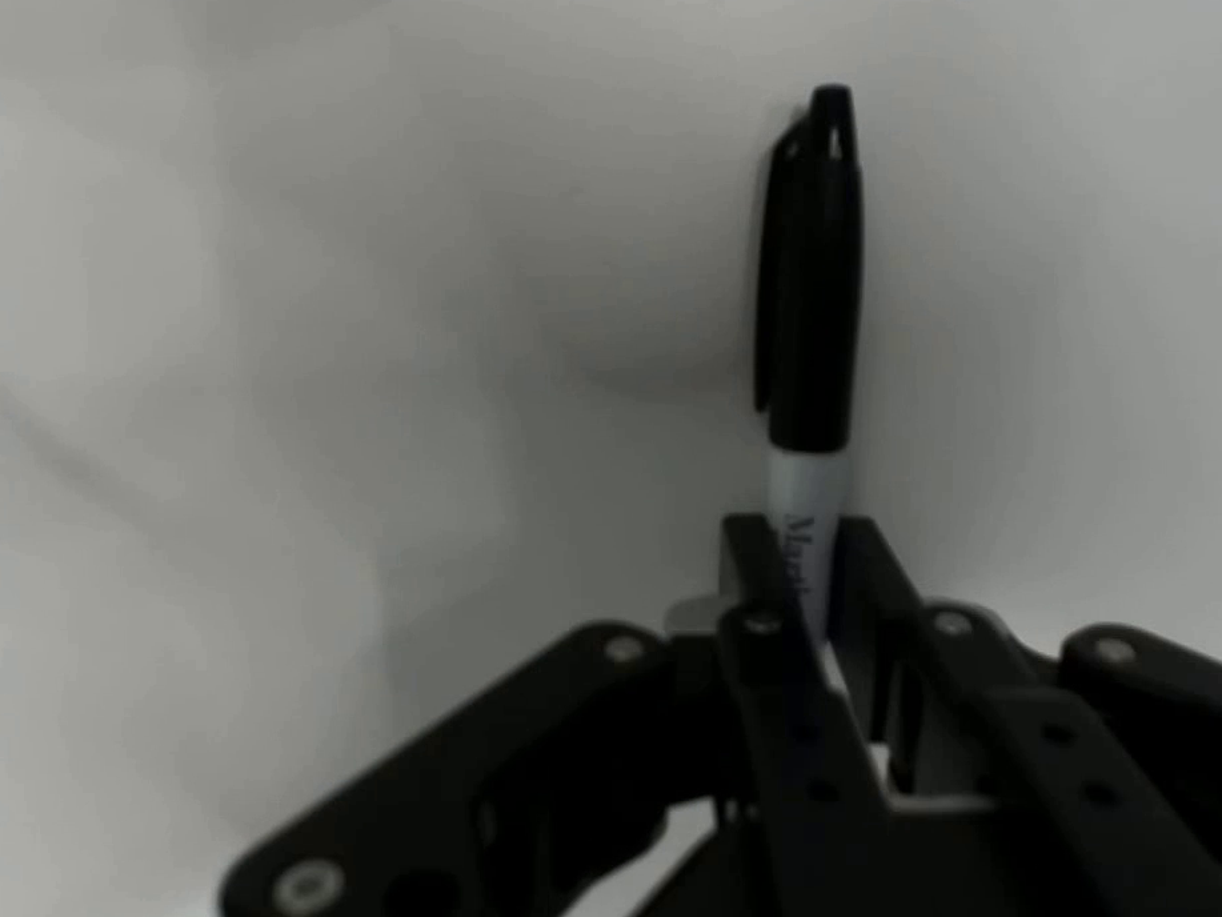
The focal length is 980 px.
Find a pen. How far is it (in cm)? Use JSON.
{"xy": [809, 232], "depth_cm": 15.1}
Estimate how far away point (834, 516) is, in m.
0.167
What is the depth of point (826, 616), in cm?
16.9
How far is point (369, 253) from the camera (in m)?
0.159
